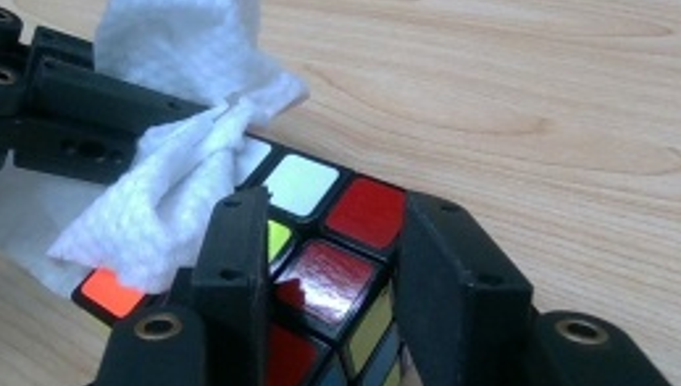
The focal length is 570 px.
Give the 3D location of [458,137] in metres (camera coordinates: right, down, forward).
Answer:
(0.040, -0.019, 0.205)

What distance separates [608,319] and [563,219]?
3.3 centimetres

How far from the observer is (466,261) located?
7.5 centimetres

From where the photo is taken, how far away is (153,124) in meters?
0.119

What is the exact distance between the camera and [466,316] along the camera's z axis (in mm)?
72

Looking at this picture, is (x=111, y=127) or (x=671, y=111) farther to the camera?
(x=671, y=111)

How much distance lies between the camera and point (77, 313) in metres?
0.177

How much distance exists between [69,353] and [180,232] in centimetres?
10.2

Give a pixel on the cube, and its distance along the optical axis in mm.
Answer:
(332,295), 91 mm

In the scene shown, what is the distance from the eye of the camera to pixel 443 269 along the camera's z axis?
0.078 meters

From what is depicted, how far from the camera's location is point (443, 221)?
0.283ft

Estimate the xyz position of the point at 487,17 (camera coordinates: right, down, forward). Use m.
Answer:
(0.060, -0.073, 0.247)

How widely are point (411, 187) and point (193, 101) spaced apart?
3.48 inches

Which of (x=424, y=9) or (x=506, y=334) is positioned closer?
(x=506, y=334)

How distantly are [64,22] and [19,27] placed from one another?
207 millimetres

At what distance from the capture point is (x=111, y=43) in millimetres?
120

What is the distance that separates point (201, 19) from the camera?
0.400 feet

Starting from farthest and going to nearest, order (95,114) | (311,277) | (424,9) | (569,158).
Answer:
(424,9), (569,158), (95,114), (311,277)
